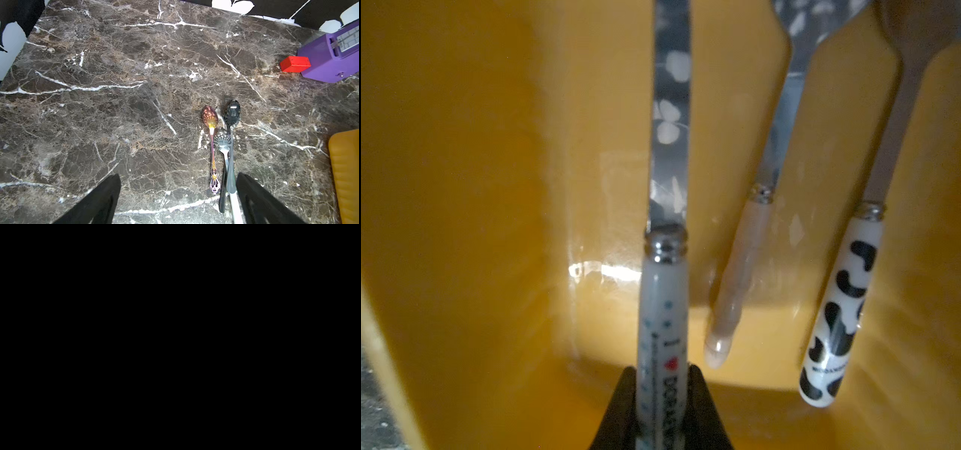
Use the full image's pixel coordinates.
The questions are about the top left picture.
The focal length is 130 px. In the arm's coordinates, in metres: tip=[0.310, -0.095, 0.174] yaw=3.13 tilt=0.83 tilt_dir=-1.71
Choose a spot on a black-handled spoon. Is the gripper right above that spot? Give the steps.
Black-handled spoon: at (223, 138)
Where the gripper would land: (164, 166)
Error right in the picture: about 0.125 m
Error up in the picture: about 0.051 m
Picture right, in the arm's axes = (cos(yaw), sin(yaw)) = (cos(3.13), sin(3.13)) = (-1.000, 0.012)
Picture up, in the arm's axes = (-sin(yaw), cos(yaw)) = (-0.012, -1.000)
Move = error right * picture right + error up * picture up = 0.125 * (-1.000, 0.012) + 0.051 * (-0.012, -1.000) = (-0.126, -0.049) m
New position = tip + move = (0.310, -0.095) + (-0.126, -0.049) = (0.184, -0.144) m
Length of the move = sqrt((-0.126)^2 + (-0.049)^2) = 0.135 m
Lined up (within 0.02 m)? 0.135 >= 0.02, so no
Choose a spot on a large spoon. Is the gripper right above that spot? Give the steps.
Large spoon: at (231, 175)
Where the gripper would land: (164, 166)
Error right in the picture: about 0.129 m
Error up in the picture: about -0.015 m
Picture right, in the arm's axes = (cos(yaw), sin(yaw)) = (cos(3.13), sin(3.13)) = (-1.000, 0.012)
Picture up, in the arm's axes = (-sin(yaw), cos(yaw)) = (-0.012, -1.000)
Move = error right * picture right + error up * picture up = 0.129 * (-1.000, 0.012) + (-0.015) * (-0.012, -1.000) = (-0.129, 0.017) m
New position = tip + move = (0.310, -0.095) + (-0.129, 0.017) = (0.181, -0.078) m
Length of the move = sqrt((-0.129)^2 + 0.017^2) = 0.130 m
Lined up (within 0.02 m)? 0.130 >= 0.02, so no
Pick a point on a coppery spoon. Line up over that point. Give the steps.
Coppery spoon: at (212, 151)
Where the gripper would land: (164, 166)
Error right in the picture: about 0.097 m
Error up in the picture: about 0.026 m
Picture right, in the arm's axes = (cos(yaw), sin(yaw)) = (cos(3.13), sin(3.13)) = (-1.000, 0.012)
Picture up, in the arm's axes = (-sin(yaw), cos(yaw)) = (-0.012, -1.000)
Move = error right * picture right + error up * picture up = 0.097 * (-1.000, 0.012) + 0.026 * (-0.012, -1.000) = (-0.097, -0.025) m
New position = tip + move = (0.310, -0.095) + (-0.097, -0.025) = (0.213, -0.120) m
Length of the move = sqrt((-0.097)^2 + (-0.025)^2) = 0.100 m
Lined up before the move (within 0.02 m)? 0.100 >= 0.02, so no
